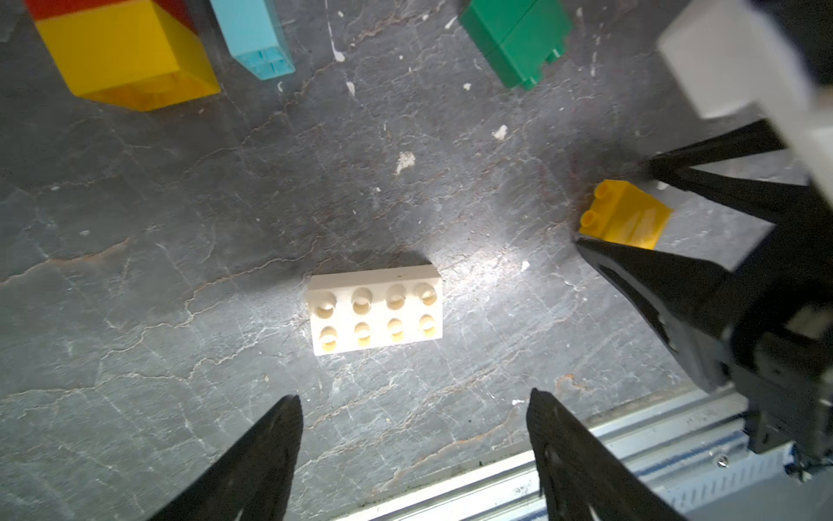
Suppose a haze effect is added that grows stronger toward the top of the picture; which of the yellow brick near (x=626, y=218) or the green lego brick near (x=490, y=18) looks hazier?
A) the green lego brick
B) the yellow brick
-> A)
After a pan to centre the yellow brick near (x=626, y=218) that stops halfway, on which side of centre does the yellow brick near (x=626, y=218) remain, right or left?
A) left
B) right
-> B)
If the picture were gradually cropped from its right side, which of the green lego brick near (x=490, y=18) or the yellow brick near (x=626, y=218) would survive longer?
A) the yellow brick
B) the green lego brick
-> B)
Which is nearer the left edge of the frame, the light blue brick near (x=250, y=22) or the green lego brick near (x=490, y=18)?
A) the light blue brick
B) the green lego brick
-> A)
